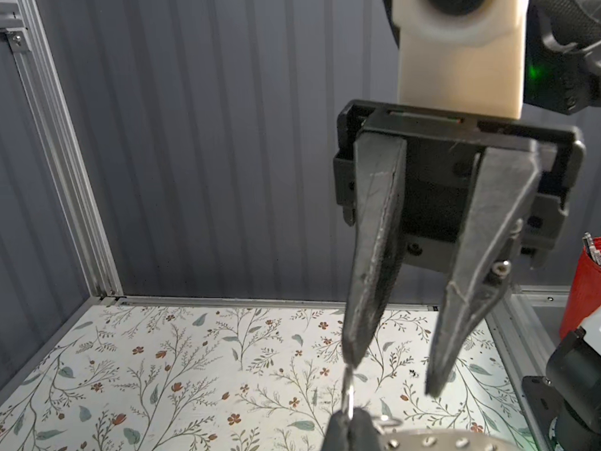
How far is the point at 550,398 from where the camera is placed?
484 mm

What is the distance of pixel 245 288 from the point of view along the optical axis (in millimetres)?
786

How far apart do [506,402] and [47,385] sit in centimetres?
64.2

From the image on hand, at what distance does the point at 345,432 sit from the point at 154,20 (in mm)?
643

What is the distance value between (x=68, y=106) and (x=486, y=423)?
0.770 meters

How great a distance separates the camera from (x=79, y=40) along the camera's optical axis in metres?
0.625

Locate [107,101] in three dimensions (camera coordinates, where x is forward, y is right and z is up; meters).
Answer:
(0.661, -0.306, 0.189)

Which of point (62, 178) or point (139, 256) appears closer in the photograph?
point (62, 178)

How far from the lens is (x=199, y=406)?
0.547 meters

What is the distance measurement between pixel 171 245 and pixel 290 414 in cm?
38.9

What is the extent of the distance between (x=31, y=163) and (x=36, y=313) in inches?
8.86

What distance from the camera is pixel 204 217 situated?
72.9 centimetres

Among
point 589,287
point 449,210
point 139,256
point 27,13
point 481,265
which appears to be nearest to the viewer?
point 481,265

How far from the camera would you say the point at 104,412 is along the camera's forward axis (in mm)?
556

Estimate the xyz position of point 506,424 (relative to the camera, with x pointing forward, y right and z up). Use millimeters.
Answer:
(473, 267, -239)

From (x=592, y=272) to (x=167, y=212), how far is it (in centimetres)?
69.5

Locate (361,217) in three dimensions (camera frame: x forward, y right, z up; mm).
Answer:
(137, 23, 3)

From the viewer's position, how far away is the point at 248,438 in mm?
500

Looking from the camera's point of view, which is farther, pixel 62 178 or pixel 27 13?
pixel 62 178

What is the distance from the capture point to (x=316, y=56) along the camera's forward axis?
57.4 cm

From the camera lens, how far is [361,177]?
0.478ft

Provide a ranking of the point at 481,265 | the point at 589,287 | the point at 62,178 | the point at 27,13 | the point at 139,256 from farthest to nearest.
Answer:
1. the point at 139,256
2. the point at 62,178
3. the point at 27,13
4. the point at 589,287
5. the point at 481,265

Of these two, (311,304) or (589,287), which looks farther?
(311,304)
